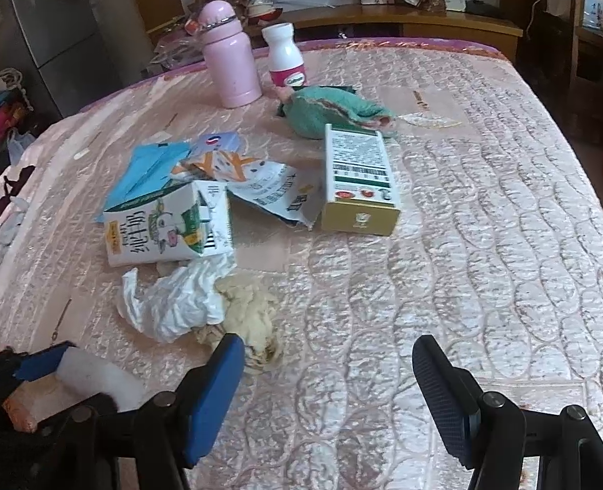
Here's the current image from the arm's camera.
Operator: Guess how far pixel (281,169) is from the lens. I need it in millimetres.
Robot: 268 millimetres
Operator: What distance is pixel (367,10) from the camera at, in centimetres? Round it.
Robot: 110 centimetres
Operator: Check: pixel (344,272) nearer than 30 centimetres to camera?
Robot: Yes
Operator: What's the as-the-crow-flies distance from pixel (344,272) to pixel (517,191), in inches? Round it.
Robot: 7 inches
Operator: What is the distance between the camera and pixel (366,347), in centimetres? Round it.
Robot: 17 centimetres
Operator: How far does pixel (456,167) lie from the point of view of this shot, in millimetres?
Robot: 244 millimetres
